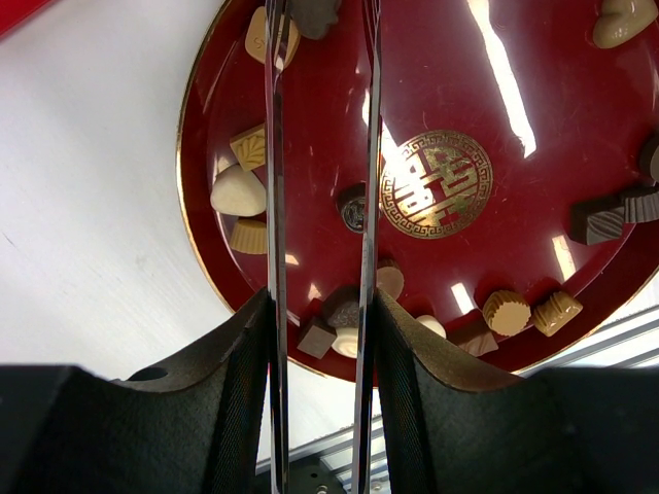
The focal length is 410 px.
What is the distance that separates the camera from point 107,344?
30.7 cm

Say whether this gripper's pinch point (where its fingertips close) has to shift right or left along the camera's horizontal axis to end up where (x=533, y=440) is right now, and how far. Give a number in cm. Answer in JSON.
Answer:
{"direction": "right", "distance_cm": 2.3}

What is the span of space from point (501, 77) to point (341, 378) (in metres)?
0.219

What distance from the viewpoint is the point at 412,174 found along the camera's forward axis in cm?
24.6

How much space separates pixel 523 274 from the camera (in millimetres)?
281

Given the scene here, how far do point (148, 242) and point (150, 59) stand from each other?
11.3 cm

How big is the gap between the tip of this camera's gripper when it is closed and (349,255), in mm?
124

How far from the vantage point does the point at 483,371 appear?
76 mm

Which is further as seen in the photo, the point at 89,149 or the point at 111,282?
the point at 111,282

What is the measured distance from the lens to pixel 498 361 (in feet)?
0.980

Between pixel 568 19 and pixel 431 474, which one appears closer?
pixel 431 474

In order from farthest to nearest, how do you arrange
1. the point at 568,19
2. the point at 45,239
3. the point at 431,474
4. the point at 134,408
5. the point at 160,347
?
the point at 160,347 > the point at 45,239 > the point at 568,19 > the point at 431,474 > the point at 134,408

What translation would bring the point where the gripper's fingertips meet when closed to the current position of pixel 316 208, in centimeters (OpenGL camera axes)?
(-0.5, 4.4, -10.6)

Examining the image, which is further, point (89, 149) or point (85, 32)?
point (89, 149)

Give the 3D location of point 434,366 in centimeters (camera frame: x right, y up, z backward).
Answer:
(2.0, -2.3, -7.9)

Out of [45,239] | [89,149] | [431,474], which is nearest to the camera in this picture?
[431,474]

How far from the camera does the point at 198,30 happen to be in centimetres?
21.1

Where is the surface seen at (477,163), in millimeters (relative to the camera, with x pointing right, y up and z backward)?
(89, 52, -244)

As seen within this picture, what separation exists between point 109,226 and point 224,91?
0.392 feet

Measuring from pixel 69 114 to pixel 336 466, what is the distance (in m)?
0.355

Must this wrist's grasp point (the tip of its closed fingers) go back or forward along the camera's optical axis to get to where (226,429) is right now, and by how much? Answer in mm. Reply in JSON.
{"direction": "back", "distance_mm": 77}

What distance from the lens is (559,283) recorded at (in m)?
0.284

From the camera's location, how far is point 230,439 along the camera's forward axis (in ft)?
0.247

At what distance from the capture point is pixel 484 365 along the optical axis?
0.080 metres

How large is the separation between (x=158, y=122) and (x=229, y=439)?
20.8 centimetres

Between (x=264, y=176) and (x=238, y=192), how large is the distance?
2.0 centimetres

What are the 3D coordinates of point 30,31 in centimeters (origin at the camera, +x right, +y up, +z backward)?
(-15.7, 11.4, -21.0)
